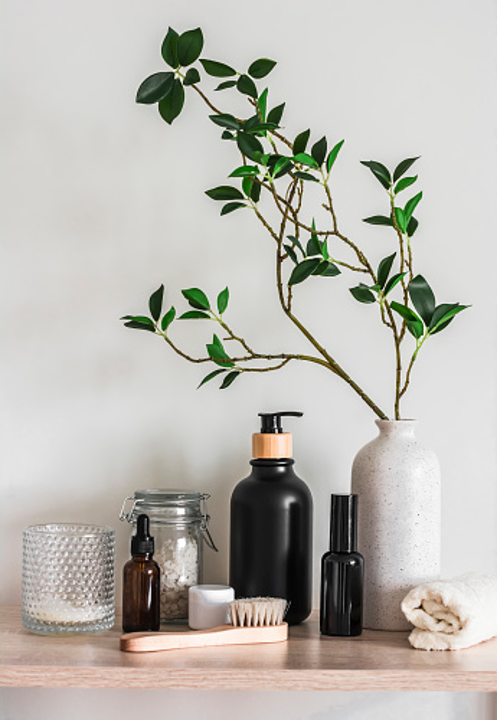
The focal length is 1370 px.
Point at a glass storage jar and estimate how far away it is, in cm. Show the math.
Location: (175, 542)
Edges: (167, 490), (185, 619)
Size in pixels = sqrt((185 - 167)**2 + (619 - 490)**2) = 130 px
True size ~ 12.3 cm
Distance = focal length * true size / size in pixels = 1370 * 12.3 / 130 = 129.6 cm
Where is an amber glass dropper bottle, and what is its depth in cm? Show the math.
Location: (141, 583)
Edges: (140, 631), (143, 514)
Size in pixels = sqrt((143 - 140)**2 + (631 - 514)**2) = 117 px
True size ~ 10.4 cm
Distance = focal length * true size / size in pixels = 1370 * 10.4 / 117 = 121.8 cm
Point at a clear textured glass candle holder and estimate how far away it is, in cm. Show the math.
Location: (68, 578)
Edges: (66, 631), (69, 524)
Size in pixels = sqrt((69 - 66)**2 + (631 - 524)**2) = 107 px
True size ~ 9.6 cm
Distance = focal length * true size / size in pixels = 1370 * 9.6 / 107 = 122.9 cm
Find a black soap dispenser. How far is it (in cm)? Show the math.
Location: (272, 524)
Edges: (268, 414), (290, 624)
Size in pixels = sqrt((290 - 268)**2 + (624 - 414)**2) = 211 px
True size ~ 19.5 cm
Distance = focal length * true size / size in pixels = 1370 * 19.5 / 211 = 126.6 cm
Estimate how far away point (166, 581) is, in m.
1.27
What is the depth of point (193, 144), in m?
1.39
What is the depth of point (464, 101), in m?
1.40
